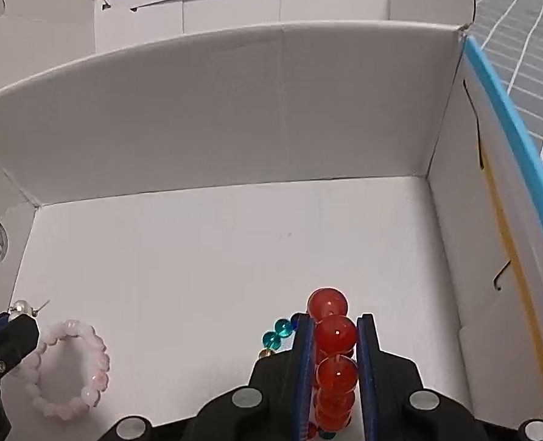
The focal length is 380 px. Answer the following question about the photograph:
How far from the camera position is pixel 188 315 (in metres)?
0.220

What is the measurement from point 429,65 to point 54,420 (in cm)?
31.2

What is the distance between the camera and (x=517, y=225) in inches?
4.70

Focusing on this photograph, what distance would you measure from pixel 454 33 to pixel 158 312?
231 millimetres

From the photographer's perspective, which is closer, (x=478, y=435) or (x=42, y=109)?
(x=478, y=435)

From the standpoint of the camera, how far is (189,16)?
0.369 metres

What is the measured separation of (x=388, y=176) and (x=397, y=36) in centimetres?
11.1

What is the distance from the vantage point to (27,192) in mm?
272

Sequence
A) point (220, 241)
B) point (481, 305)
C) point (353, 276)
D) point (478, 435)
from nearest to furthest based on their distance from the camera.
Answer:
1. point (478, 435)
2. point (481, 305)
3. point (353, 276)
4. point (220, 241)

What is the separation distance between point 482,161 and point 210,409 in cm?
15.0

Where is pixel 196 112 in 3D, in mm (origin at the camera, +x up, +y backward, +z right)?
(63, -213, -45)

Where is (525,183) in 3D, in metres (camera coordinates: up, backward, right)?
(0.015, -0.112, 0.090)

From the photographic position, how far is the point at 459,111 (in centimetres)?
17.4

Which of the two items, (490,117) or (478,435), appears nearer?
(478,435)

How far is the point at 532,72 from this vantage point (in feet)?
1.088

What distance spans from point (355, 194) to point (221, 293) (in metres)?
0.110

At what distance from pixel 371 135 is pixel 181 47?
0.124 meters

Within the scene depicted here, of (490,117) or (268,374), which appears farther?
(490,117)

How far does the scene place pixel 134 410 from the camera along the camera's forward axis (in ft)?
0.629

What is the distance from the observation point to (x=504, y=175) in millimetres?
128

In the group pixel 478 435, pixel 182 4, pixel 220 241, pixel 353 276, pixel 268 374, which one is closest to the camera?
pixel 478 435

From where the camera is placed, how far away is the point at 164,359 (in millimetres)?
207

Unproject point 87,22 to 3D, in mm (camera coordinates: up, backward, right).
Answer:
(231, -364, -228)
